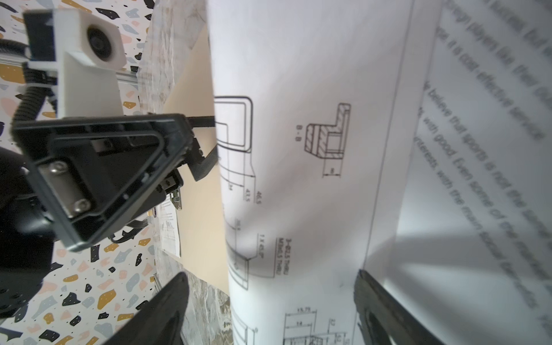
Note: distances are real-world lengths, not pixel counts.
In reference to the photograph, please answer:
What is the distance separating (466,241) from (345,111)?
2.52 inches

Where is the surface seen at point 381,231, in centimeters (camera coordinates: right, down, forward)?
(5.0, 2.6, 9.0)

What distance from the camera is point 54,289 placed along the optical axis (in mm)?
615

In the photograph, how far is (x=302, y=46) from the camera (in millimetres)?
67

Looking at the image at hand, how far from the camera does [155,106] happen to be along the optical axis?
0.495m

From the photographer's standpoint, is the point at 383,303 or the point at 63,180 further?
the point at 63,180

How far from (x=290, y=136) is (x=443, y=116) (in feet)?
0.193

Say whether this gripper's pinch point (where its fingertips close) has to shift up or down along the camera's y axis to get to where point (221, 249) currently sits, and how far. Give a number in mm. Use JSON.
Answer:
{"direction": "down", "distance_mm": 40}

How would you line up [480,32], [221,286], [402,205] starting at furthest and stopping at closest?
[221,286], [402,205], [480,32]

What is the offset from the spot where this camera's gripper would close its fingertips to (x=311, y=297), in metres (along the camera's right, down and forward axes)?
(0.020, 0.007, -0.001)

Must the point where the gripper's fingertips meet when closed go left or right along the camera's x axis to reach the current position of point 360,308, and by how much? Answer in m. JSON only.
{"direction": "right", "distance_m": 0.041}

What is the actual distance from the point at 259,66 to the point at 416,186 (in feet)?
0.259

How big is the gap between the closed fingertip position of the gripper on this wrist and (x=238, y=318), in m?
0.025

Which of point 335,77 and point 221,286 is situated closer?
point 335,77

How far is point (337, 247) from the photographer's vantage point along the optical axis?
0.089 meters

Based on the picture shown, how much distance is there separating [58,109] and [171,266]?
46.8cm

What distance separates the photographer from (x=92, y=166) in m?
0.105

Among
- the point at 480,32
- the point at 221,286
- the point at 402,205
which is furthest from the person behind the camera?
the point at 221,286

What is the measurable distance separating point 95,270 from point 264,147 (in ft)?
3.019

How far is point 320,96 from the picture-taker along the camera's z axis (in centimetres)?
7.2

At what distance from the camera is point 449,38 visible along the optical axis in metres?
0.071

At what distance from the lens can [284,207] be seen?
0.272 feet

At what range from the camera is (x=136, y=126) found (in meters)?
0.099

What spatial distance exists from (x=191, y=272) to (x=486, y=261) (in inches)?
15.67

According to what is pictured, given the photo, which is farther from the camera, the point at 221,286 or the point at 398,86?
the point at 221,286

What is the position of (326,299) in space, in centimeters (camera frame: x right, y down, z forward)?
(2.6, 5.9, 9.4)

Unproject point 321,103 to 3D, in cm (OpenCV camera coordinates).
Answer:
(1.9, -2.4, 7.3)
